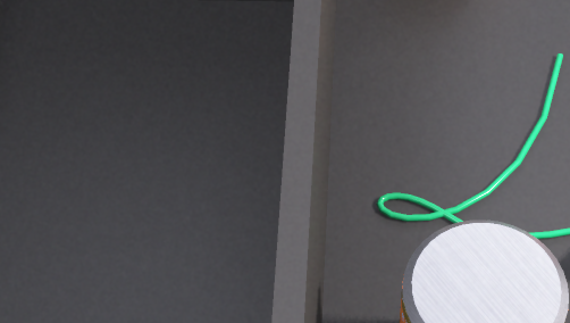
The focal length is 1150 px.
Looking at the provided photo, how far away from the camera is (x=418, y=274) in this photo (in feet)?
1.68

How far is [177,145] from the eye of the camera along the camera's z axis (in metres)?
0.69

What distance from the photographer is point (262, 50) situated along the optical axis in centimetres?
72.6

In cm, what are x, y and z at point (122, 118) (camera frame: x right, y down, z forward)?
(-9.9, -2.6, 70.2)

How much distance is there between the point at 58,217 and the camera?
0.67m

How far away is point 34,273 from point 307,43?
0.758 feet

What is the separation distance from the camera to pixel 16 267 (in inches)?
25.49

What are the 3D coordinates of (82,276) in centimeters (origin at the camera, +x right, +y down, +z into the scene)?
(-11.3, 6.4, 64.2)

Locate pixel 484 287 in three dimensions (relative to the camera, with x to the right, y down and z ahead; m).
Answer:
(0.088, 0.056, 0.507)

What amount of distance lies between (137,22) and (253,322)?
0.749 ft

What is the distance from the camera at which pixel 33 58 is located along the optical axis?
2.399ft

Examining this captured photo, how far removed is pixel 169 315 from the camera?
2.055 feet

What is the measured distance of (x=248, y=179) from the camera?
2.208 feet

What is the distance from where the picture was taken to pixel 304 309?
0.44m
